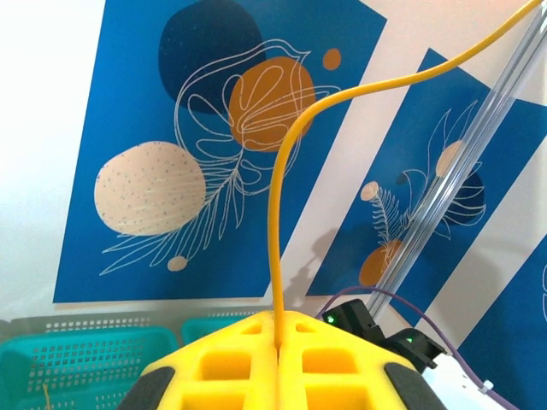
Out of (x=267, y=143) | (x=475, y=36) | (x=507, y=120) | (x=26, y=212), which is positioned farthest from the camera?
(x=507, y=120)

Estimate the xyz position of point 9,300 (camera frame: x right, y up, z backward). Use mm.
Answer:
(-411, -149, -518)

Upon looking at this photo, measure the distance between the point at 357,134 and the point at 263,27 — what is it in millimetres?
281

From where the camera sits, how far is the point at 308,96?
577 mm

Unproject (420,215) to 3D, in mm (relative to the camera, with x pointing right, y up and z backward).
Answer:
(390, -30, -894)

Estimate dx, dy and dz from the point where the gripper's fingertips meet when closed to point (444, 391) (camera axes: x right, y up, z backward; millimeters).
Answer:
(204, -191, -308)

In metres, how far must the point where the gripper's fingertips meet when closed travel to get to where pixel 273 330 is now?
0.01

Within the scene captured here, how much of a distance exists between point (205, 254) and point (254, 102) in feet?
0.97

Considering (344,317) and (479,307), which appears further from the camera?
(479,307)

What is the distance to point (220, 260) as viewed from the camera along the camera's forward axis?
2.199 feet

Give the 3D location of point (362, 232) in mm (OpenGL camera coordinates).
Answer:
(218, -70, -827)

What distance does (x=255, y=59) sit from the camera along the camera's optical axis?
506 millimetres

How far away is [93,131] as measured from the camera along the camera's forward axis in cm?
45.6

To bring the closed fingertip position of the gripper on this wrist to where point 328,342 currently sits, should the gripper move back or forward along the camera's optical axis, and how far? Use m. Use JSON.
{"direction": "back", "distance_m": 0.021}

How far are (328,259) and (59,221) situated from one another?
0.57 meters

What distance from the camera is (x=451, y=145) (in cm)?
81.5

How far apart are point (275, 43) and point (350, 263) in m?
0.57

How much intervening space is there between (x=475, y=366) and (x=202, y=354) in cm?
91.4

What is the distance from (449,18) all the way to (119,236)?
71.7 centimetres

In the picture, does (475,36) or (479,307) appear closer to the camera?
(475,36)

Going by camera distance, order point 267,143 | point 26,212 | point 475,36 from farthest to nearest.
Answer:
point 475,36 > point 267,143 > point 26,212

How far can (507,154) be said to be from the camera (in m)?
0.77

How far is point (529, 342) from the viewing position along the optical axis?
2.269ft

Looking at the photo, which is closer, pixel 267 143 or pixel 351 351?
pixel 351 351

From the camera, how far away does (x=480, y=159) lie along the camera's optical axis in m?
0.81

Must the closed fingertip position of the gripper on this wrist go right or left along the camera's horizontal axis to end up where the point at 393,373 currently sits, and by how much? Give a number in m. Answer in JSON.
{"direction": "right", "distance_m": 0.020}

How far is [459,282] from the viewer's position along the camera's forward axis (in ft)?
2.70
